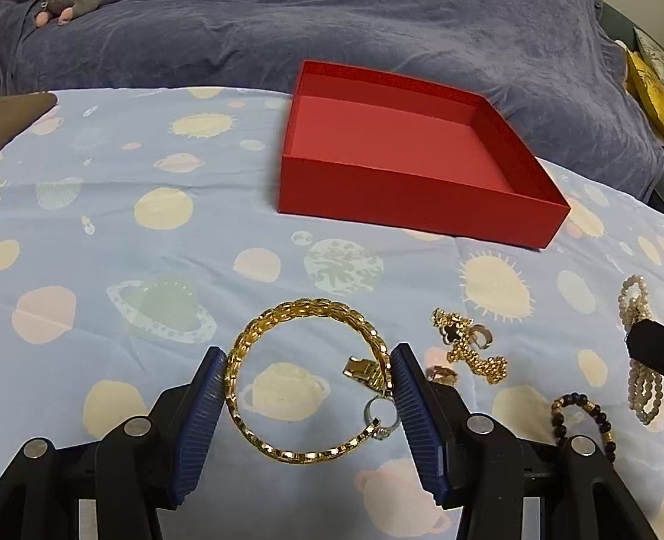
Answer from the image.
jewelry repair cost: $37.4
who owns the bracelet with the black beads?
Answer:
i can't tell who owns it from a photo.
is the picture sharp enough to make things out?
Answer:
yes, mostly clear
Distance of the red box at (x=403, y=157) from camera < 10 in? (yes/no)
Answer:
no
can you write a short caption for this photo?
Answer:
a gripper holds a gold chain bracelet over a space-patterned cloth with other jewelry and an open box nearby.
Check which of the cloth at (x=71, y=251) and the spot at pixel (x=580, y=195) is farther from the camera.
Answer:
spot at pixel (x=580, y=195)
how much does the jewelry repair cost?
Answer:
the jewelry repair costs $37.4.
